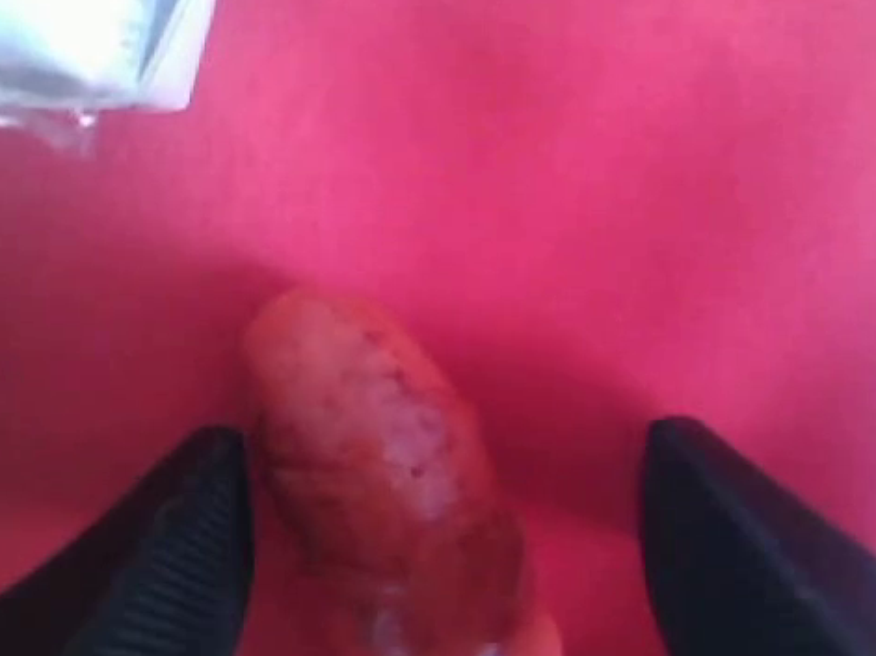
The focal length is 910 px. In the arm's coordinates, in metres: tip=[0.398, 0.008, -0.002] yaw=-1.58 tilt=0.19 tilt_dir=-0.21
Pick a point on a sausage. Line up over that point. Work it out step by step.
Sausage: pixel (382, 478)
Spot straight below the gripper: (445, 491)
Error right in the picture: about -0.009 m
Error up in the picture: about 0.007 m
Picture right, in the arm's axes = (cos(yaw), sin(yaw)) = (cos(-1.58), sin(-1.58)) = (-0.009, -1.000)
Picture up, in the arm's axes = (-sin(yaw), cos(yaw)) = (1.000, -0.009)
Move = error right * picture right + error up * picture up = -0.009 * (-0.009, -1.000) + 0.007 * (1.000, -0.009) = (0.007, 0.009) m
Goal = tip + move = (0.398, 0.008) + (0.007, 0.009) = (0.405, 0.017) m
Distance to move = sqrt(0.007^2 + 0.009^2) = 0.011 m
Lined up before moving (within 0.02 m)? 0.011 < 0.02, so yes
